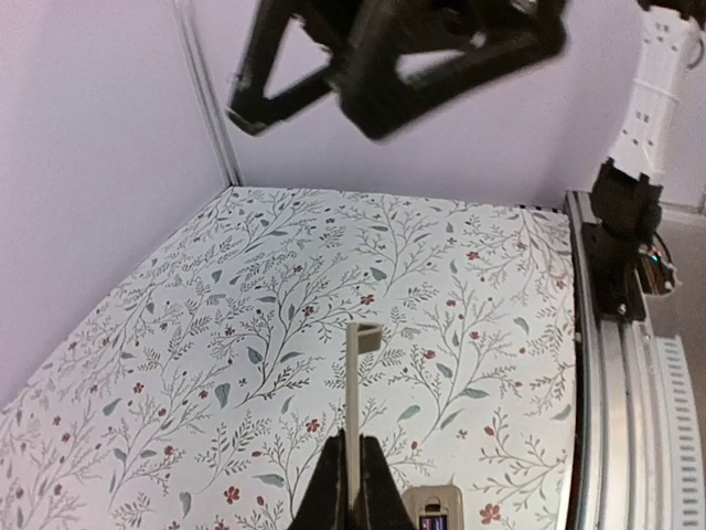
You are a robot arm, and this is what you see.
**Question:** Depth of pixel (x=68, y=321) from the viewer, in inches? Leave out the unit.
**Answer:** 20.2

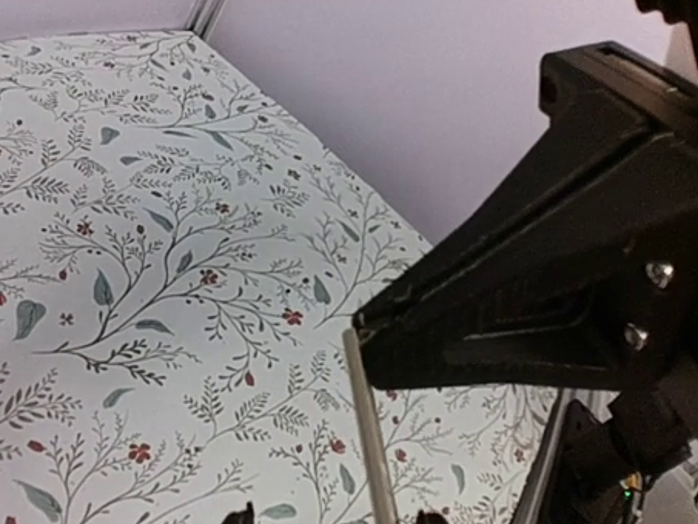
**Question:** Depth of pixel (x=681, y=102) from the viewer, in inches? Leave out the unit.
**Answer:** 4.0

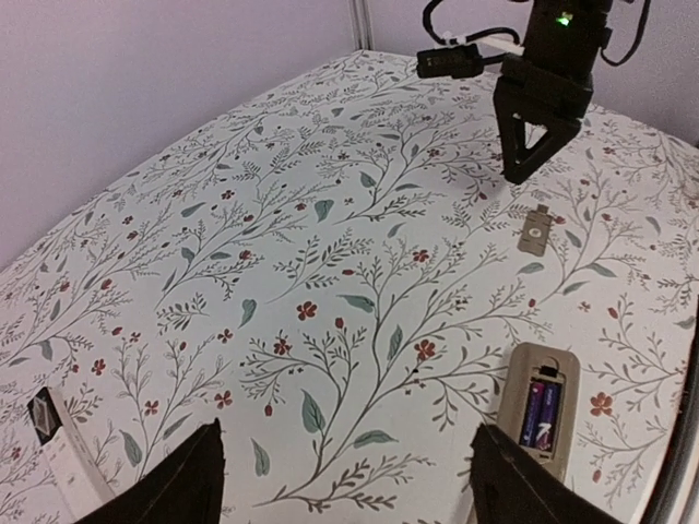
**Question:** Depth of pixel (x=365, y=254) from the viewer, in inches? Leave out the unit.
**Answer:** 12.5

